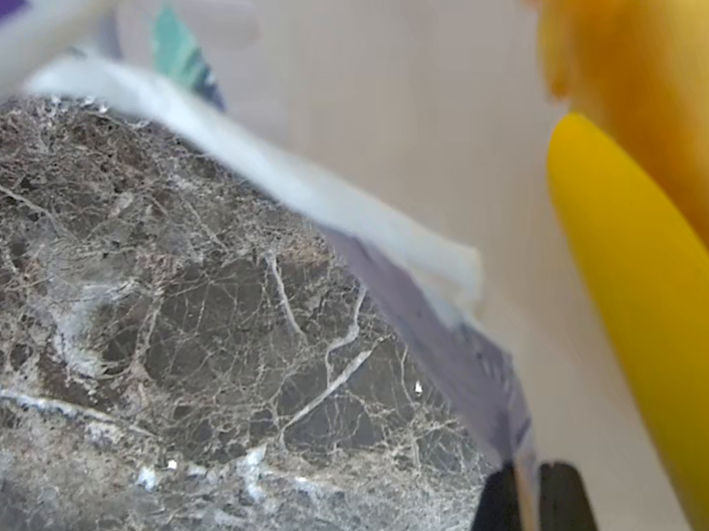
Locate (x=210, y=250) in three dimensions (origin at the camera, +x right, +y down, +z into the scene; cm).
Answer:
(-5.9, -0.9, 32.2)

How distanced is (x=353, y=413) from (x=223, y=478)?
0.186 ft

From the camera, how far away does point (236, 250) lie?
0.321m

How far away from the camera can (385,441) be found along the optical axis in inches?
12.26

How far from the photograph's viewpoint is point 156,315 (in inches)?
12.81

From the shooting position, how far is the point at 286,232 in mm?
319

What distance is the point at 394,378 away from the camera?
0.311 metres

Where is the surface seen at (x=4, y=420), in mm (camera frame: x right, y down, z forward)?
(-137, 54, 337)

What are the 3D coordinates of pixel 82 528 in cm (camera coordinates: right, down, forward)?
(-10.2, 9.4, 33.1)

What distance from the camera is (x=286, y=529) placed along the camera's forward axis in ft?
1.046

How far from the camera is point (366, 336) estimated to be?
1.025ft

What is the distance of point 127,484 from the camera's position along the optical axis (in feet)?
1.074

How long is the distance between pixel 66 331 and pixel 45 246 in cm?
3.6

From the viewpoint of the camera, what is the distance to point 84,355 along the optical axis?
0.331 metres
